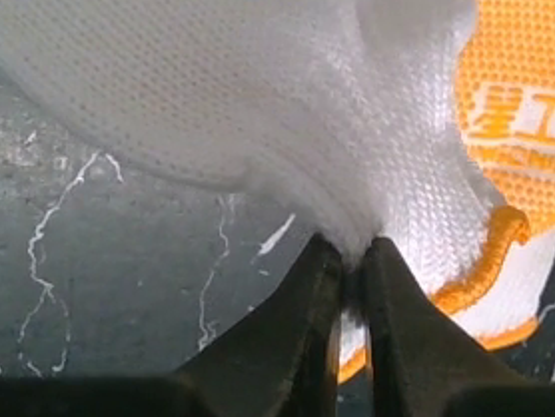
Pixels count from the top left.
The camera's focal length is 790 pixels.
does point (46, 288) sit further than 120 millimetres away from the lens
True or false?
True

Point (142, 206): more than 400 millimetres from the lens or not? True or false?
False

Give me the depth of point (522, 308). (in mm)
~305 millimetres

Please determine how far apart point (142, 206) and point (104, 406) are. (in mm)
~197 millimetres

